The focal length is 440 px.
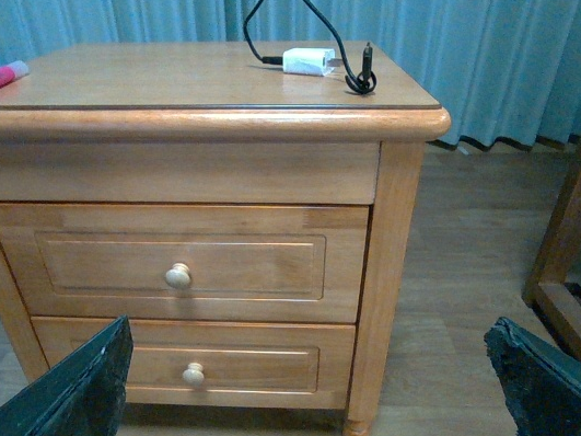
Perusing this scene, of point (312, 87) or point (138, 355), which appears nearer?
point (312, 87)

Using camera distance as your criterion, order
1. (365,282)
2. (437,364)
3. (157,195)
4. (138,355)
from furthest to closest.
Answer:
(437,364), (138,355), (365,282), (157,195)

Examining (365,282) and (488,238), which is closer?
(365,282)

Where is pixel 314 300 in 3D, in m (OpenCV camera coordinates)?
(0.025, 0.089, 0.470)

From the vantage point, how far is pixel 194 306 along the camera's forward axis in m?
0.475

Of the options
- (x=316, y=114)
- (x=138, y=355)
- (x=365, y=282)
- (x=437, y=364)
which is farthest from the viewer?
(x=437, y=364)

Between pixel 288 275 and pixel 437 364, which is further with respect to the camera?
pixel 437 364

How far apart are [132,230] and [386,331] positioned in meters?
0.295

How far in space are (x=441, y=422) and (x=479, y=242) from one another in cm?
55.9

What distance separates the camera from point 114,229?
1.396ft

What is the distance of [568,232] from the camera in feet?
2.622

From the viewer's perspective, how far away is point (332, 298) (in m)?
0.468

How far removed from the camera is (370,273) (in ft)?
1.466

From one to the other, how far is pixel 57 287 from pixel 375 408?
42.0 centimetres

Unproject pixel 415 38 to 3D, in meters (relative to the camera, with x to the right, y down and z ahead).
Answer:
(0.394, -0.567, 1.412)

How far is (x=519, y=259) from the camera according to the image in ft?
3.441

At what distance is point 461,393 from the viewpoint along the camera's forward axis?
0.717 m

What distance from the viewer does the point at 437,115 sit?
361 mm

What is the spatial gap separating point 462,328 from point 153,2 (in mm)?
1245

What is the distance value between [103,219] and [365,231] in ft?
0.845

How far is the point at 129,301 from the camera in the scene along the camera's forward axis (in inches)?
18.60

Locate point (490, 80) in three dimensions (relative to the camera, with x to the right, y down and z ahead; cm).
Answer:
(66.9, -45.9, 149.9)

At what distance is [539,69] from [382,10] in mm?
570
